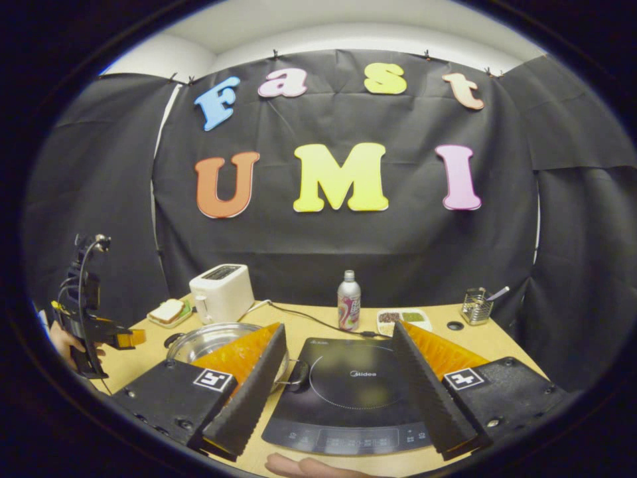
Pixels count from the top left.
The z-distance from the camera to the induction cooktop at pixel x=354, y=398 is 26.7 centimeters.
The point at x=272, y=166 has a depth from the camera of 82.7 centimeters.
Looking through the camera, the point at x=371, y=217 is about 79.2 centimeters away.
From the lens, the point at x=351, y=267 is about 82.8 centimeters away.
